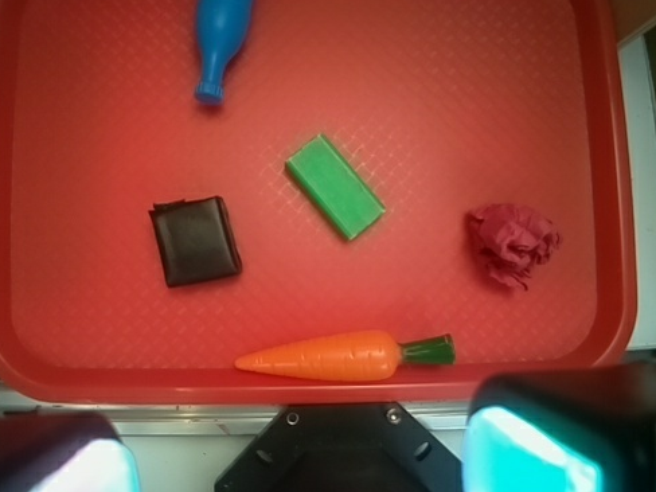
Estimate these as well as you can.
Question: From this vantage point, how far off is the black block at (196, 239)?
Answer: Around 25.4 cm.

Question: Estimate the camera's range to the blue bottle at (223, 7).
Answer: Estimated at 25.7 cm.

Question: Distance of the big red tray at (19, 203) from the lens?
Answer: 26.2 cm.

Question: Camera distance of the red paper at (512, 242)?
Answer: Close to 23.8 cm.

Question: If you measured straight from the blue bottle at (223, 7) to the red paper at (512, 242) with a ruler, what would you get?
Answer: Just about 21.2 cm.

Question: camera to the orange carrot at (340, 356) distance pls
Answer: About 25.3 cm.

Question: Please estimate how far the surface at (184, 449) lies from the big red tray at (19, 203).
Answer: Estimated: 18.5 cm.

